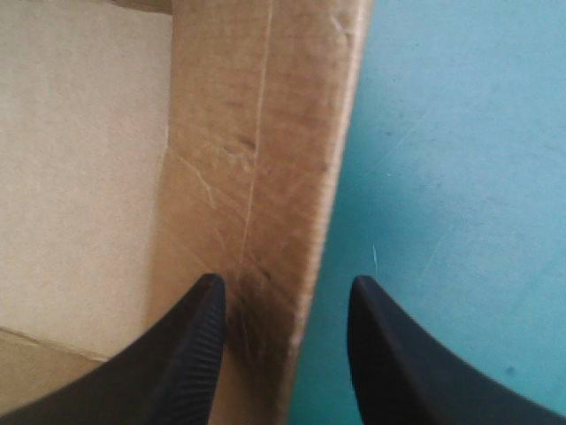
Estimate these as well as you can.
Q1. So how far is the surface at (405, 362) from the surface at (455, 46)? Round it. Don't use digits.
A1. Fifteen centimetres

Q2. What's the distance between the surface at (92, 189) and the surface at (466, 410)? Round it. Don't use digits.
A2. Nineteen centimetres

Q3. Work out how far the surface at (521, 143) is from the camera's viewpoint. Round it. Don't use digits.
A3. Eighteen centimetres

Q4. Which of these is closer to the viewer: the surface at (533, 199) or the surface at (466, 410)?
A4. The surface at (466, 410)

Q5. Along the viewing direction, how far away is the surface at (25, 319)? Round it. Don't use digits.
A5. Twenty-three centimetres

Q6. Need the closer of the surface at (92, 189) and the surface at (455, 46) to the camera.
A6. The surface at (455, 46)

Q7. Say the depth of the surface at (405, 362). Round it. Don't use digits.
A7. Eight centimetres

